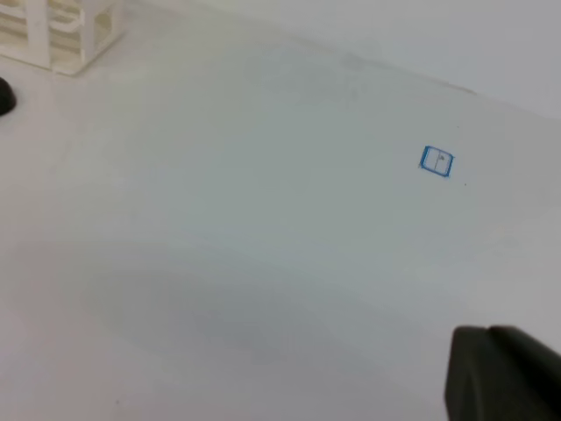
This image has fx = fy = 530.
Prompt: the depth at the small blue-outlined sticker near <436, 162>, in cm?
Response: The camera is 46.0 cm from the small blue-outlined sticker near <436, 162>.

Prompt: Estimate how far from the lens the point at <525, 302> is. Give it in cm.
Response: Looks like 36.4 cm.

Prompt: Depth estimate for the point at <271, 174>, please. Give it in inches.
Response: The point at <271, 174> sits about 15.2 in away.

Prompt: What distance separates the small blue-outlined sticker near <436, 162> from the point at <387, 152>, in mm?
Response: Close to 47 mm.

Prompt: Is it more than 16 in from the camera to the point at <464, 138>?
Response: Yes

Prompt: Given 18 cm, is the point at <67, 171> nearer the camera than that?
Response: No

